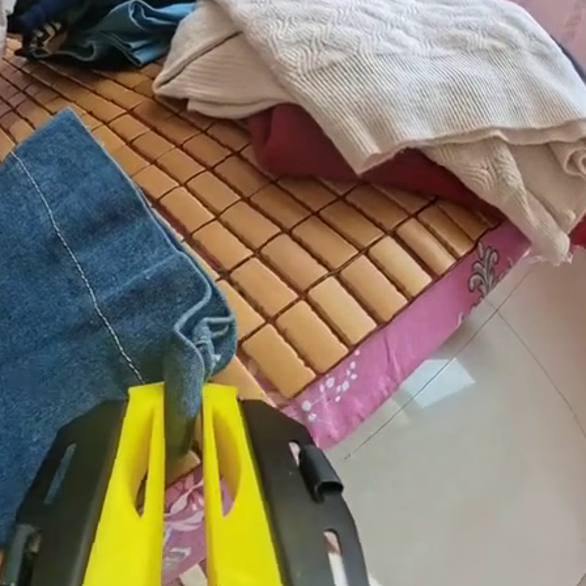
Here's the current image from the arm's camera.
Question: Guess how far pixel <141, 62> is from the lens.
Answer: It's roughly 367 mm from the lens.

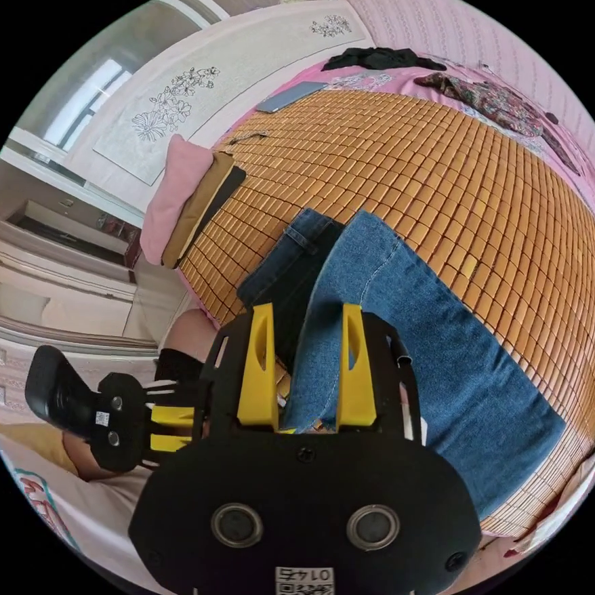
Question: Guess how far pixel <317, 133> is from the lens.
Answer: It's roughly 417 mm from the lens.

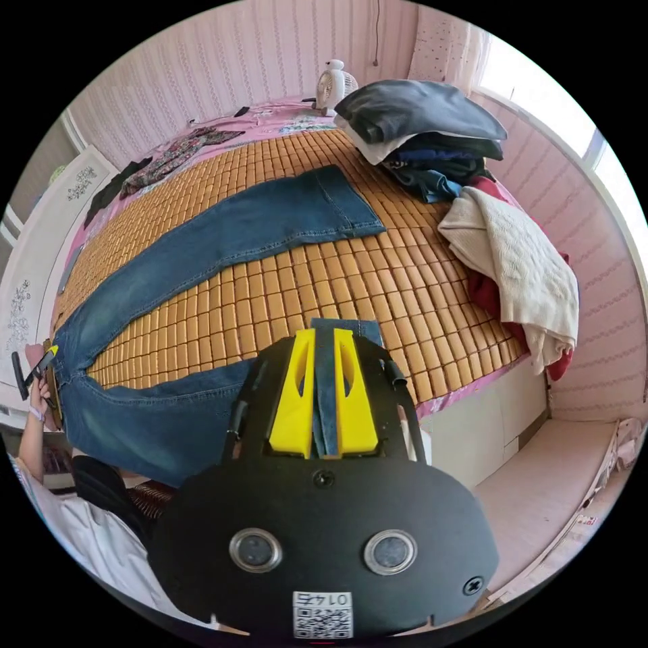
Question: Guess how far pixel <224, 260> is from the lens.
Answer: It's roughly 297 mm from the lens.

